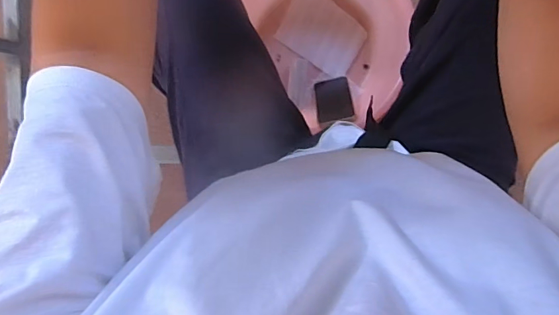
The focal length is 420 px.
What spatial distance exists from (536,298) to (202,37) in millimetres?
406

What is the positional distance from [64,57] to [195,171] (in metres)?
0.28

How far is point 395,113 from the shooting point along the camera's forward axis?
0.51 meters

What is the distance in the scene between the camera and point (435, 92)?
462mm

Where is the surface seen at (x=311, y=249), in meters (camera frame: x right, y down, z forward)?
(0.017, 0.048, 0.224)

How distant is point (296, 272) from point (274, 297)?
0.02m

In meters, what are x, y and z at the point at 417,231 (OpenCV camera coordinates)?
(0.077, 0.041, 0.235)

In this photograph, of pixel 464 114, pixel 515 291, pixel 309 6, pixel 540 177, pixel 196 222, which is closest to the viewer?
pixel 515 291

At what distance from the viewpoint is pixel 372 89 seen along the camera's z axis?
858mm

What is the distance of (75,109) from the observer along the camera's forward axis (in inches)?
9.19

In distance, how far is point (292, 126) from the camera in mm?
563

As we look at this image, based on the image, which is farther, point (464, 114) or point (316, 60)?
point (316, 60)

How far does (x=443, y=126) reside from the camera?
1.482 ft

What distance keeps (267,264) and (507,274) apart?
4.54 inches

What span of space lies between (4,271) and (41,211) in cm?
2.9

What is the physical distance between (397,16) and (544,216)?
0.61 meters

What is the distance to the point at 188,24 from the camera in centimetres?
46.2

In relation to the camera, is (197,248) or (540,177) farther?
(540,177)

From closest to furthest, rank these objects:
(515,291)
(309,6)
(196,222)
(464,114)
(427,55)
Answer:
1. (515,291)
2. (196,222)
3. (464,114)
4. (427,55)
5. (309,6)

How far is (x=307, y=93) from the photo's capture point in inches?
34.86

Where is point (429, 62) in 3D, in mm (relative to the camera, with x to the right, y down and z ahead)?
(170, -107, 472)

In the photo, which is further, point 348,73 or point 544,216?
point 348,73

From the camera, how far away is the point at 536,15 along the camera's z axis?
0.838 feet
